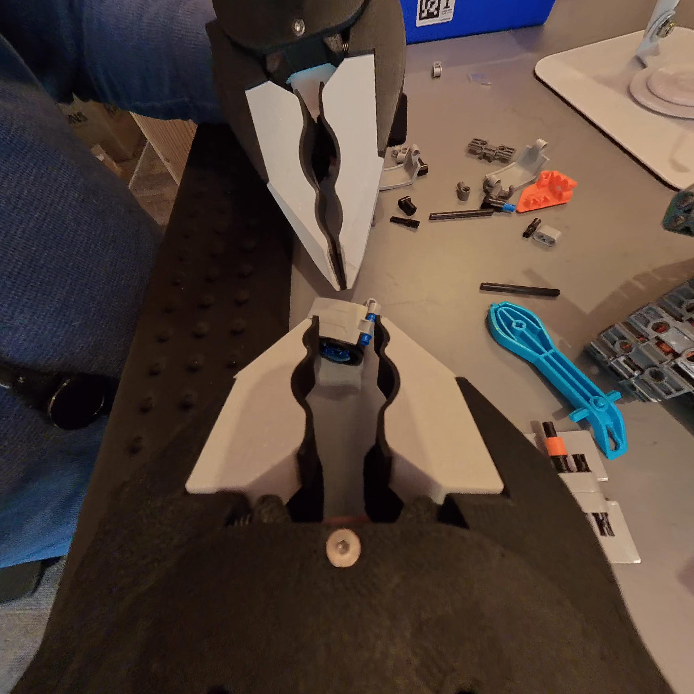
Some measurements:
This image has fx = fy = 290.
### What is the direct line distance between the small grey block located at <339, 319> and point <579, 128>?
approx 28.9 centimeters

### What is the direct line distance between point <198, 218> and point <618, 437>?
approx 29.7 centimeters

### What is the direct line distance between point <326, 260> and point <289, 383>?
approx 8.6 centimeters

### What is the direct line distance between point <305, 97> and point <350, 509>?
approx 21.6 centimeters

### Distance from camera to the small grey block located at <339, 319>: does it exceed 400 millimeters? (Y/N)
N.

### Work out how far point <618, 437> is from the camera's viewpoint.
14.3 centimeters or so.

